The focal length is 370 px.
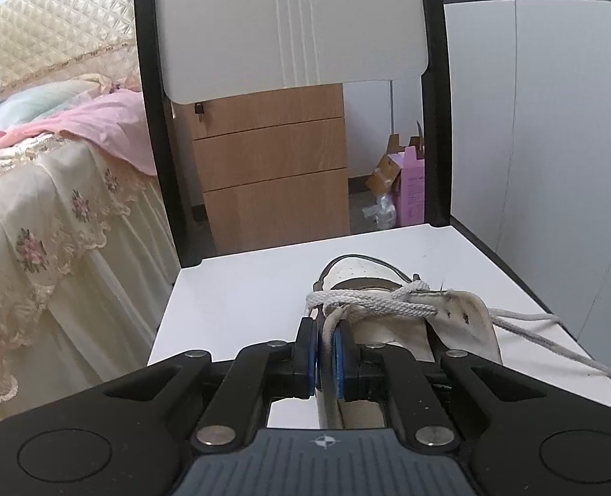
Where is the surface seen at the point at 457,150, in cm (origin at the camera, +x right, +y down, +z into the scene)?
(43.6, -28.1, 98.4)

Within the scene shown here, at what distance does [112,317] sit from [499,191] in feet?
2.862

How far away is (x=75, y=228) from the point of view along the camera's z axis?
1.469ft

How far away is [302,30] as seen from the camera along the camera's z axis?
345mm

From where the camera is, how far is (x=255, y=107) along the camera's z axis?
871mm

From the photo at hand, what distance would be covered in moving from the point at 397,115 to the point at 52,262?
1.280 metres

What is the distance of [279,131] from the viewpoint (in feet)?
2.994

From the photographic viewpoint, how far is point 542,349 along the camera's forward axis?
250 millimetres

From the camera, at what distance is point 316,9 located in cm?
33.5

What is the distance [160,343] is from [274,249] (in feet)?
0.584

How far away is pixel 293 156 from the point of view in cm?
95.3

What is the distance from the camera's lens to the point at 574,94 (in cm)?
50.6

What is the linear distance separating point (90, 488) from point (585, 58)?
75.5cm

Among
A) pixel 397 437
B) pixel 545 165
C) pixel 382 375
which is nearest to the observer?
pixel 397 437

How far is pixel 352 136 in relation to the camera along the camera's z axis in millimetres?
1398

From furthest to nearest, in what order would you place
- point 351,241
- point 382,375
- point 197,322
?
point 351,241 > point 197,322 > point 382,375

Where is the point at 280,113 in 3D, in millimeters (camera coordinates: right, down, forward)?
(-65, -337, 891)

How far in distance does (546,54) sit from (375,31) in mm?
458

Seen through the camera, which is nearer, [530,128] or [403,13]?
[403,13]

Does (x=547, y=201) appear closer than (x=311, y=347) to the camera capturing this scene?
No

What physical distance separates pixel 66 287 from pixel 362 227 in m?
0.924

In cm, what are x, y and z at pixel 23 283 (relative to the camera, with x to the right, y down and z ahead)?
(-30.2, 3.9, 31.2)

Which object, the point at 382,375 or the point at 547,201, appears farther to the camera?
the point at 547,201
